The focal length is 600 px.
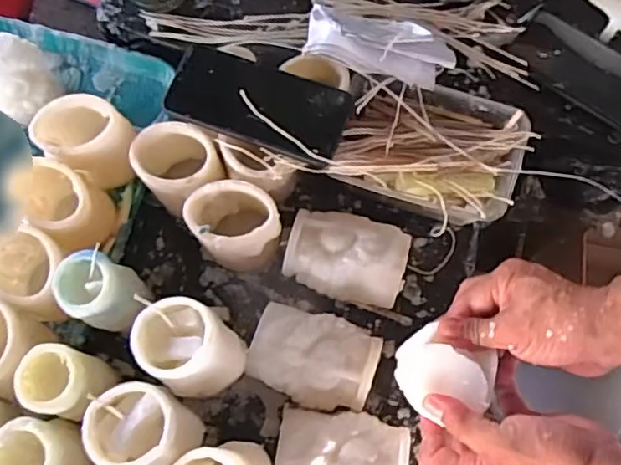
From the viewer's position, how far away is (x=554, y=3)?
1.976 feet

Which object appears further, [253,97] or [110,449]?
[253,97]

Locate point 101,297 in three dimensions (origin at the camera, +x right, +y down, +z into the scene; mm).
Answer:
(-163, 51, 469)

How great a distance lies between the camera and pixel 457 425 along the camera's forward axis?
417 millimetres

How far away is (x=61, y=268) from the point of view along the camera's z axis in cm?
47.3

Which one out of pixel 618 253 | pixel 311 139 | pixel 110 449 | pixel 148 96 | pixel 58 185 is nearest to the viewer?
pixel 110 449

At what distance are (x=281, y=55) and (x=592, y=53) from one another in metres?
0.31

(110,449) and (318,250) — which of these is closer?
(110,449)

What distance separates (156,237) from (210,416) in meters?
0.18

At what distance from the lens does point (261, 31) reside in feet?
1.96

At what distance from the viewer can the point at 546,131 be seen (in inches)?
21.68

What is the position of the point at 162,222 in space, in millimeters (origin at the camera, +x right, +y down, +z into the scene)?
(-145, -10, 588)

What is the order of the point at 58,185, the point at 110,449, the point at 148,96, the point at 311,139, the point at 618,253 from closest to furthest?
the point at 110,449
the point at 311,139
the point at 58,185
the point at 148,96
the point at 618,253

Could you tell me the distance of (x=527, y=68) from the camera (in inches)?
22.49

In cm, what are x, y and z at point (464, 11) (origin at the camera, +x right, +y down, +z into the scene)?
(15.2, -21.9, 59.6)

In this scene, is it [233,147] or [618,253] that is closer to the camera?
[233,147]

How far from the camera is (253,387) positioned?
534mm

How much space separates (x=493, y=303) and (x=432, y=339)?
5.5 cm

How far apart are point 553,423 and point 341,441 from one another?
158 millimetres

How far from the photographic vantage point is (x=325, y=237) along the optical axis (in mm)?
521

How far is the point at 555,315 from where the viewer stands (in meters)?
0.41

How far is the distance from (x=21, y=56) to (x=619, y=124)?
0.56 m

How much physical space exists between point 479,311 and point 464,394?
6.4 centimetres
